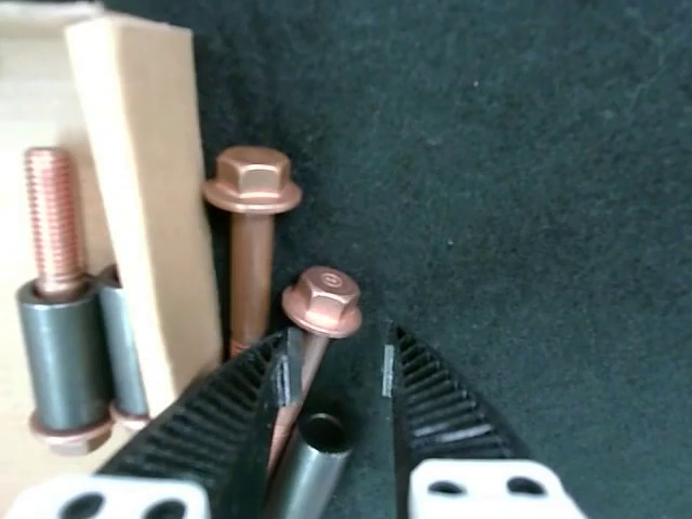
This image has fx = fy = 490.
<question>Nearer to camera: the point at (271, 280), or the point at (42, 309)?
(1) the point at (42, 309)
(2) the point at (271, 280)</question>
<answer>1</answer>
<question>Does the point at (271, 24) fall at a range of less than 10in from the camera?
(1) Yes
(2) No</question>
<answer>1</answer>
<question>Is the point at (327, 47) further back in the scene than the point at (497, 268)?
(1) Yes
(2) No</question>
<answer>2</answer>
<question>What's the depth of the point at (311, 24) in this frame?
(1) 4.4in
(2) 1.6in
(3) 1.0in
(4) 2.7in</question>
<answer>1</answer>
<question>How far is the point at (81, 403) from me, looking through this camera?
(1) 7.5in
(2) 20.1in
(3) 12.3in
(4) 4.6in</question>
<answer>4</answer>
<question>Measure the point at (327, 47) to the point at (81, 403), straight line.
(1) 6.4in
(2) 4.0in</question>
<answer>2</answer>
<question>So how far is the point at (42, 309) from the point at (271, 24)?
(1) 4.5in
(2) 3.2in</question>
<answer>2</answer>
